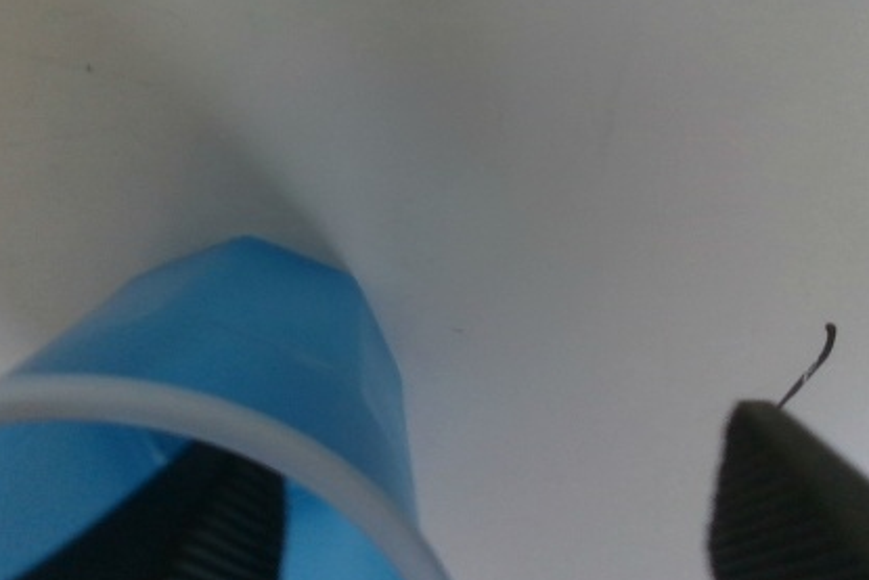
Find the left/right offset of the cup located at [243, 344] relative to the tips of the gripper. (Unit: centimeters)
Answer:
Left: 3 centimeters
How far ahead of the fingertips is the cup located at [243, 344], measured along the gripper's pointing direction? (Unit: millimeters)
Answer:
16 millimeters
